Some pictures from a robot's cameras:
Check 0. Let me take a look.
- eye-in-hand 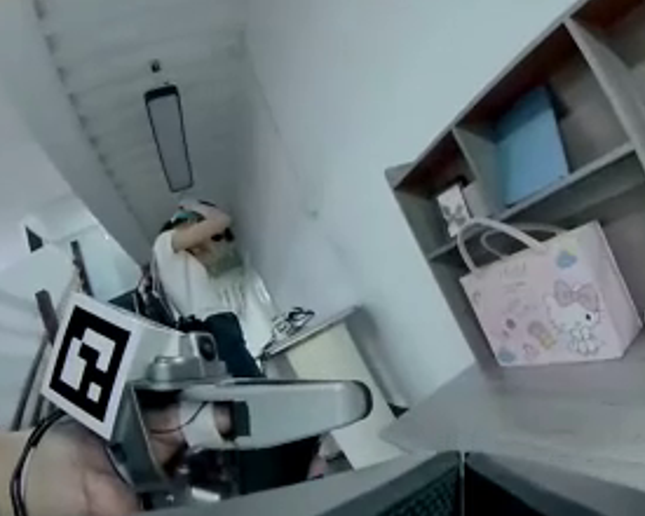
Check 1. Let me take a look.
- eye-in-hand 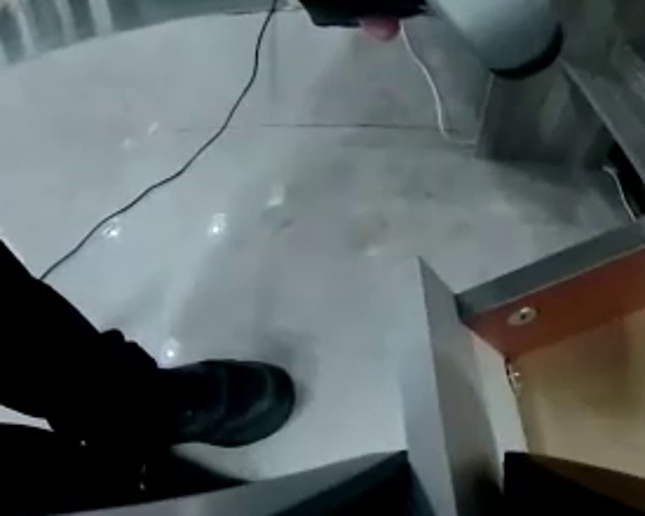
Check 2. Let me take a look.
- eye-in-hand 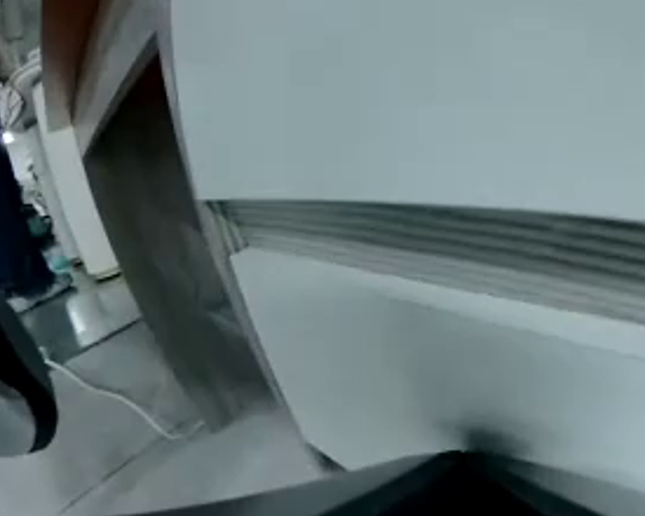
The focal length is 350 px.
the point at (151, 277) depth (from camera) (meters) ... 0.73
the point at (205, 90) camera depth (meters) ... 0.12
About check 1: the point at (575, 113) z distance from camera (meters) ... 0.63
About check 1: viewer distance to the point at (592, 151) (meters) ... 0.68
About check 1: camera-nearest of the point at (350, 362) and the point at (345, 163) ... point at (350, 362)
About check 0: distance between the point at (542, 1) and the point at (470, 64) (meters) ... 0.23
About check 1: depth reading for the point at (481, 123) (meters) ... 0.72
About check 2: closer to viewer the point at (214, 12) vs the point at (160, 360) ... point at (214, 12)
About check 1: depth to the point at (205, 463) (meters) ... 0.52
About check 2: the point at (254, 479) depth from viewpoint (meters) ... 0.69
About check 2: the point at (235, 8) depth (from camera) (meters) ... 0.12
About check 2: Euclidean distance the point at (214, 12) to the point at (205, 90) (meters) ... 0.04
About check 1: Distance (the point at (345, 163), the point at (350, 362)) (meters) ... 0.48
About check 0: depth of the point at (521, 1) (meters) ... 0.53
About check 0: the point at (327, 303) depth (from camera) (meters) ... 2.40
